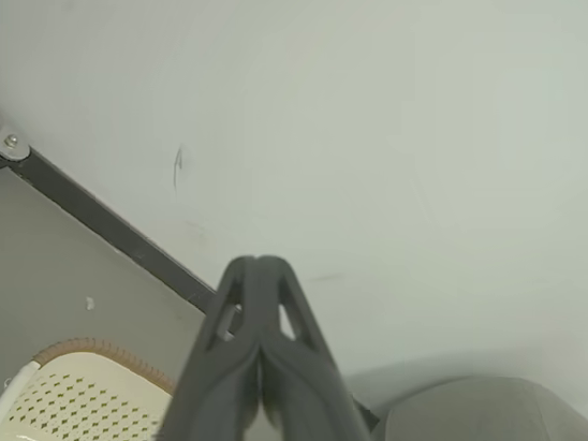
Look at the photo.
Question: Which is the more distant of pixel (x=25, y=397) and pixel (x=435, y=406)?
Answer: Pixel (x=435, y=406)

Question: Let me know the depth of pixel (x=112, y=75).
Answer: 57.9 cm

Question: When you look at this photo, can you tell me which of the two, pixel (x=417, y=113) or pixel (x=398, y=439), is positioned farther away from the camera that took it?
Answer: Pixel (x=398, y=439)

